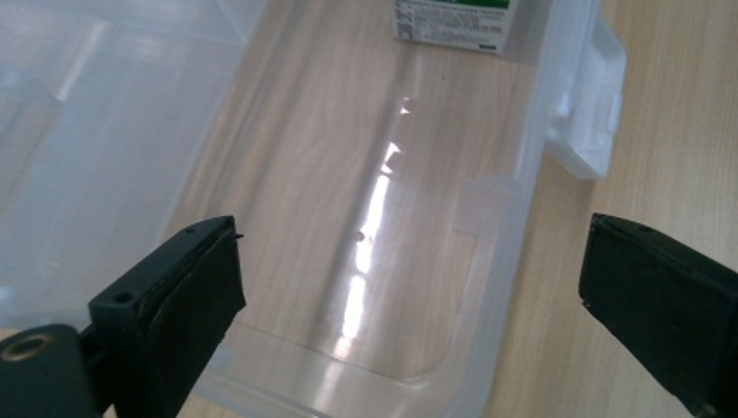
- the depth at the surface at column 709, row 35 in cm? Reply in plain English.
- Roughly 23.2 cm.
- Quick one: depth of the surface at column 650, row 392 in cm? Reply in plain English.
- It's roughly 18.8 cm from the lens.
- the depth at the surface at column 630, row 265 in cm? Reply in plain English.
- Approximately 7.7 cm.
- How far is the surface at column 308, row 141 from where the picture was taken in cm? Reply in plain English.
- Looks like 25.7 cm.
- For this image, determine the depth of the surface at column 662, row 121. Measure in cm. Reply in plain English.
- Roughly 22.3 cm from the viewpoint.
